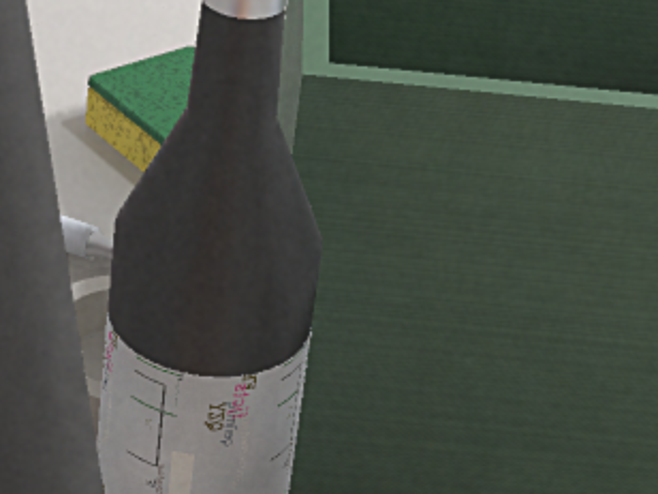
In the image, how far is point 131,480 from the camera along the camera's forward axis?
91.0 cm

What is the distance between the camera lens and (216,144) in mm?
842

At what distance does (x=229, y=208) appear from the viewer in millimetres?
846

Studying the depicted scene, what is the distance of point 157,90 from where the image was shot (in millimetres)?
1260

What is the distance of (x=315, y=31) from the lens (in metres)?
0.944

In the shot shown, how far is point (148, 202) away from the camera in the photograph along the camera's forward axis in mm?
859

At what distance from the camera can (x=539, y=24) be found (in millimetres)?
1122

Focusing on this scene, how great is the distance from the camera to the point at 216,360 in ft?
2.849
